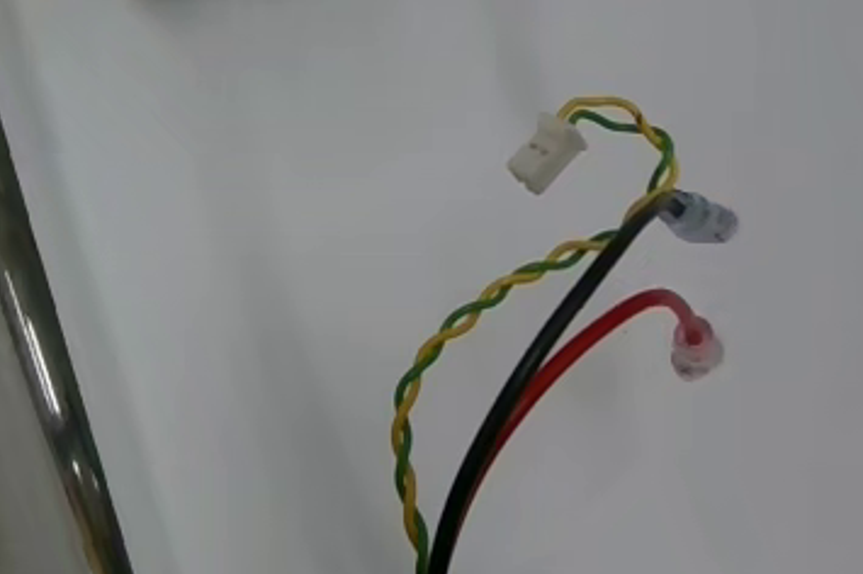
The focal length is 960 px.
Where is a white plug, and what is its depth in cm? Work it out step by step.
Position in the image: (553, 144)
Opposite edges: (516, 178), (569, 125)
Size in pixels = √((569 - 516)² + (178 - 125)²) = 75 px
Actual size ≈ 1.4 cm
Distance = focal length × actual size / size in pixels = 960 × 1.4 / 75 = 17.9 cm
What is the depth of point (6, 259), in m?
0.18
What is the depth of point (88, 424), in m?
0.19
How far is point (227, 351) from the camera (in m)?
0.19
